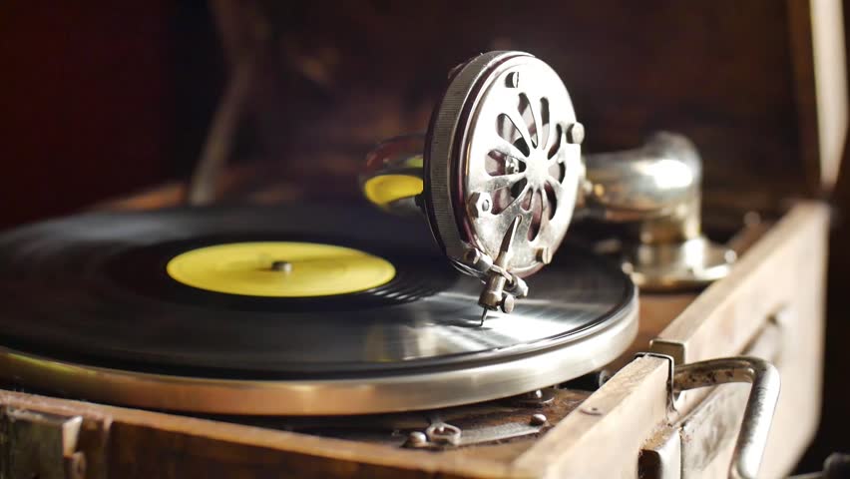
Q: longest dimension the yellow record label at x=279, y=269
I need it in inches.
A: 2.8
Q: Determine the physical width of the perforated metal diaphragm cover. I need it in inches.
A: 2.3
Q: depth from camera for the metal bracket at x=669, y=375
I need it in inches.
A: 18.0
